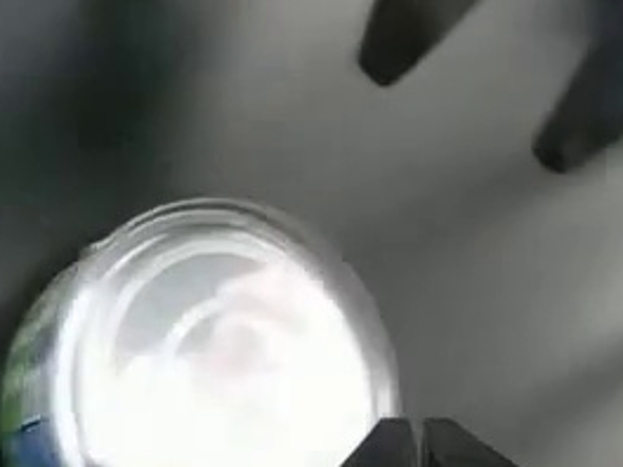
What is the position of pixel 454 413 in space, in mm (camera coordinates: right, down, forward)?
(47, 59, 243)

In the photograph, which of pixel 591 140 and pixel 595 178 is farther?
pixel 595 178

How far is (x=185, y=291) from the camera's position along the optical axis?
150 mm

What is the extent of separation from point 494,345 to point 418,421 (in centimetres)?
5.1

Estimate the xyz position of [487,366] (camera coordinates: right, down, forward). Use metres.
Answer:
(0.061, 0.047, 0.261)

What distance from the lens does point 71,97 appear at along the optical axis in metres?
0.192

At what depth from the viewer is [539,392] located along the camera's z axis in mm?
276

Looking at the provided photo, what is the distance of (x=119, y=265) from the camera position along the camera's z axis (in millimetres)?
145

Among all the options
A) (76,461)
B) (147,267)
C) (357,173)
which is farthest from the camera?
(357,173)

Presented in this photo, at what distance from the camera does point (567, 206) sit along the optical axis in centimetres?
32.6

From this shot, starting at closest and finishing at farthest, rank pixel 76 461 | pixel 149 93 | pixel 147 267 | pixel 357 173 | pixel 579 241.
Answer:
pixel 76 461 → pixel 147 267 → pixel 149 93 → pixel 357 173 → pixel 579 241

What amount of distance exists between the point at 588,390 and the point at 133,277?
0.709 ft

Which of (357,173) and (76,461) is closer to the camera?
(76,461)

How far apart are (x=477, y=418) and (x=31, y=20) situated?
176 mm

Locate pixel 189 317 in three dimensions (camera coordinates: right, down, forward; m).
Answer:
(-0.023, 0.016, 0.148)

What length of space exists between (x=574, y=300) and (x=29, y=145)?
0.220m

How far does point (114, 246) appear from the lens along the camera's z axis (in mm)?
147

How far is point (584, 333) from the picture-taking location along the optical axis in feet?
1.003

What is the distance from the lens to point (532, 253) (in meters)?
0.298

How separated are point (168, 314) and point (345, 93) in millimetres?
132

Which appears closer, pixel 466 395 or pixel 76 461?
pixel 76 461

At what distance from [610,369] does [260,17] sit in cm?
19.9

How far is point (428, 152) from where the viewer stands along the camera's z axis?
275 millimetres
